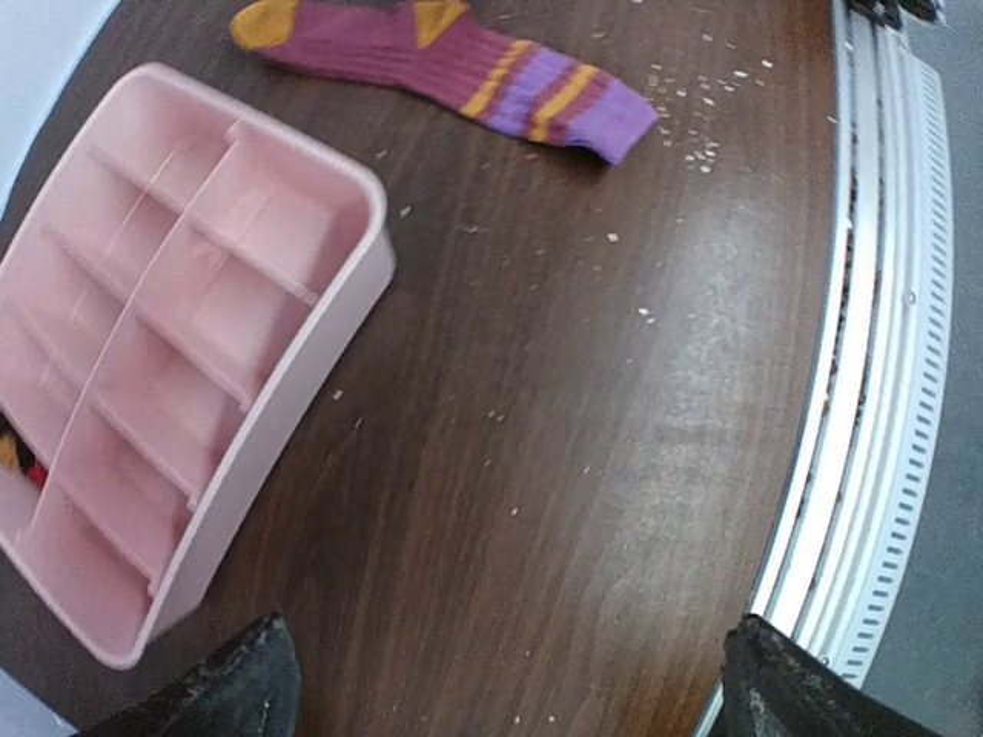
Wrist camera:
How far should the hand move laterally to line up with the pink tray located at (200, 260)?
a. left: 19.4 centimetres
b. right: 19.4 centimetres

a

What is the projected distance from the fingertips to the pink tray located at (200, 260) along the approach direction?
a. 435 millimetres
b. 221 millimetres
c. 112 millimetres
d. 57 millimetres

b

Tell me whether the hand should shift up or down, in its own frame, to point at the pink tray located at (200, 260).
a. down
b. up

b

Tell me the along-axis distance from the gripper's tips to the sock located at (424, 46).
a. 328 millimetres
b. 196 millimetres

a

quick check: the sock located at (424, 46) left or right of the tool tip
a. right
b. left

b

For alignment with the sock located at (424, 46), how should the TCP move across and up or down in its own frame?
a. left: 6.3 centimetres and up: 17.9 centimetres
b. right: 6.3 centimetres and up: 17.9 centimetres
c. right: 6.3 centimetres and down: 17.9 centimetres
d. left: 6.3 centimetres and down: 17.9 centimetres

a

